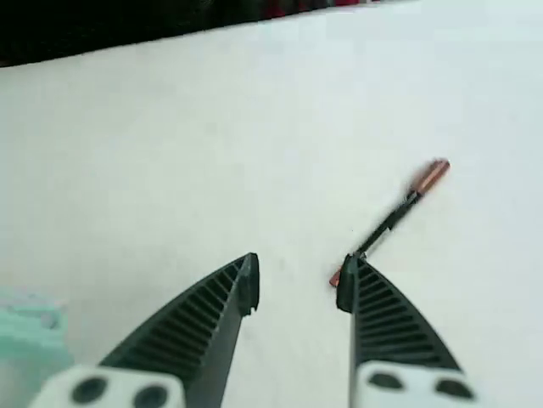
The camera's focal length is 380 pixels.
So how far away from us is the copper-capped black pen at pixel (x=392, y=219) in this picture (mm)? 322
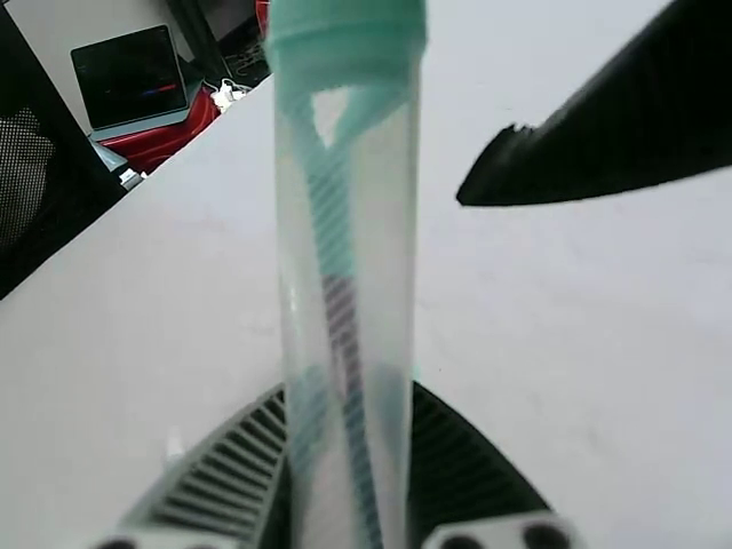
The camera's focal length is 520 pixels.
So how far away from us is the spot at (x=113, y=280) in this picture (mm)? 415
